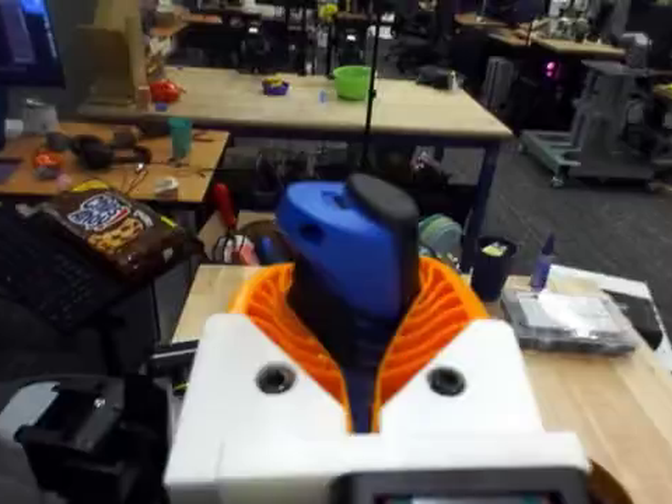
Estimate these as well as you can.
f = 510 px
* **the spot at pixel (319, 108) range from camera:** 2357 mm
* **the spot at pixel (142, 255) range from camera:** 860 mm
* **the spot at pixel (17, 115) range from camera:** 1775 mm
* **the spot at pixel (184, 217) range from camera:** 1402 mm
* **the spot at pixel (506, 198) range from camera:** 3552 mm
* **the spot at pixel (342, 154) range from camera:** 3129 mm
